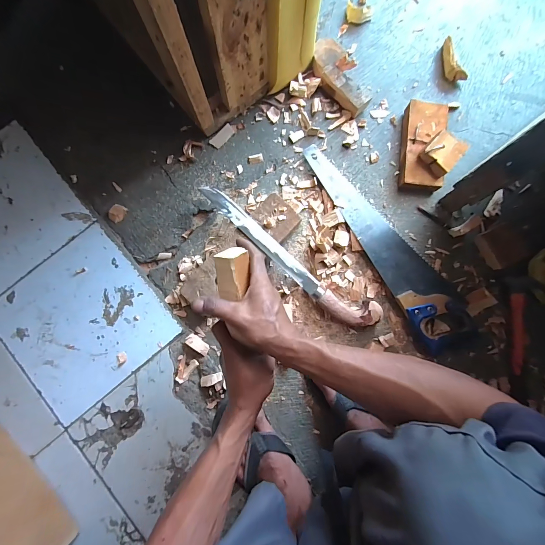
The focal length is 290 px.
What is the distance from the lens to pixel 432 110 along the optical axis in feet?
1.94

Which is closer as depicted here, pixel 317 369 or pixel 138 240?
pixel 317 369

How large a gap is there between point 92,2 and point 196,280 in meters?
0.66

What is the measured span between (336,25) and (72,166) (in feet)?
2.17

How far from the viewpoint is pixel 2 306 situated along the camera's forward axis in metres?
0.58

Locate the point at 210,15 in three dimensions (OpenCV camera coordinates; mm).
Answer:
(-85, -354, 406)

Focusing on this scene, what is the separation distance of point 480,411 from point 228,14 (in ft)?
1.93

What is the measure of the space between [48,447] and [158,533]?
15.67 inches

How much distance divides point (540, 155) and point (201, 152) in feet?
1.86

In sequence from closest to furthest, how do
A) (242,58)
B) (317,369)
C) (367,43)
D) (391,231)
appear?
(317,369) < (242,58) < (391,231) < (367,43)

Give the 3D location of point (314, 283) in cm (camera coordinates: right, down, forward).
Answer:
(8.3, 2.2, 58.1)

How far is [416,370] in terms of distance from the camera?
328 millimetres

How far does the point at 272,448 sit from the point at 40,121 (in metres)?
0.82

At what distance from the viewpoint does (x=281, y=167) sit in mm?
622

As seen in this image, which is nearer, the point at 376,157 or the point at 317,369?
the point at 317,369

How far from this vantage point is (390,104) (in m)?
0.63

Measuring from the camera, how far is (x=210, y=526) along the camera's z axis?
0.34 m

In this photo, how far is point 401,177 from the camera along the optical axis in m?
0.60

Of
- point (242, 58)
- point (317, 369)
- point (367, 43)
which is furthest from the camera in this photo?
point (367, 43)

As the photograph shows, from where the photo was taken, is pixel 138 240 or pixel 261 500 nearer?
pixel 261 500

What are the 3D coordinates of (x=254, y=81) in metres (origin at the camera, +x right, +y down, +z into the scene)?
(-0.035, -0.375, 0.579)

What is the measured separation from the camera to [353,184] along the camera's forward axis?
24.23 inches

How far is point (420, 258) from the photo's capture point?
584 millimetres
